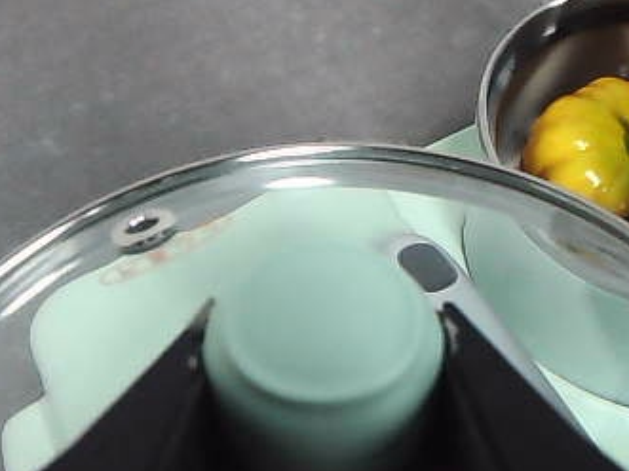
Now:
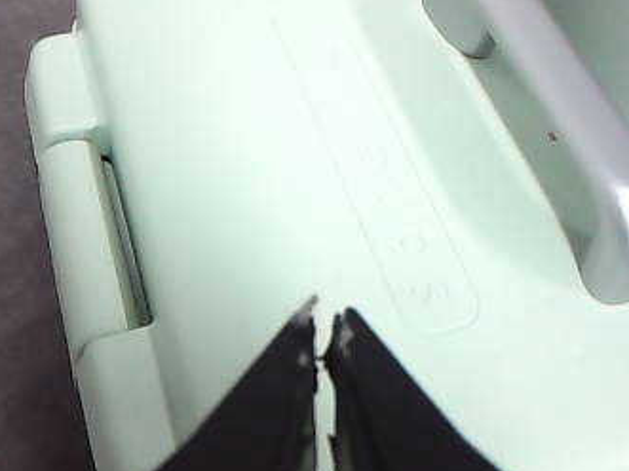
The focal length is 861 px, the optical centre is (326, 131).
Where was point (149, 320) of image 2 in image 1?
out of view
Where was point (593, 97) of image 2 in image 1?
hidden
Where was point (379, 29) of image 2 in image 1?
hidden
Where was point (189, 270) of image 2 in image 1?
out of view
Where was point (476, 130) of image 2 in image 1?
hidden
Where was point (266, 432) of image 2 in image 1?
on the gripper
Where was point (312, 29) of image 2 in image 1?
hidden
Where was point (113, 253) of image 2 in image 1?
out of view
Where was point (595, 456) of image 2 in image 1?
out of view
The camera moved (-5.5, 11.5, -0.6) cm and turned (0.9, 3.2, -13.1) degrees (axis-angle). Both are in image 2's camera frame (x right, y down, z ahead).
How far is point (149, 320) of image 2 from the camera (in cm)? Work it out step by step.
In image 1: out of view, so can't triangulate
Depth by eye ~ 27.0 cm
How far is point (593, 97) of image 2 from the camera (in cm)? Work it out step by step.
In image 1: hidden, so can't triangulate
Depth by eye ~ 28.3 cm
